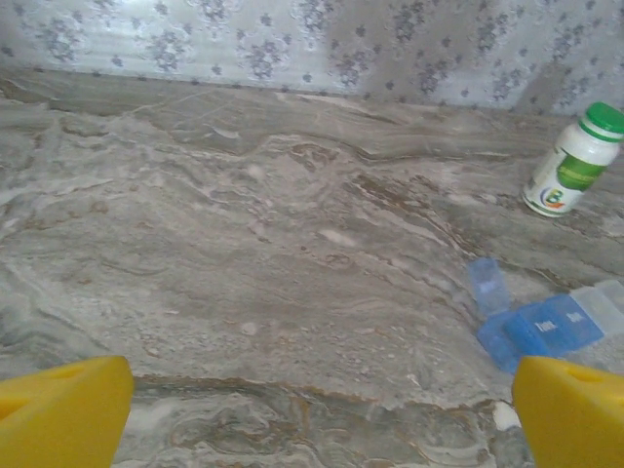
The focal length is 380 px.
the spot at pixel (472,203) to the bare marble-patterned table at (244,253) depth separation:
92 mm
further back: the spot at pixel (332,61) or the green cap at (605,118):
the spot at pixel (332,61)
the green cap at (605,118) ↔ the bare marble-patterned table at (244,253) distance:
337 mm
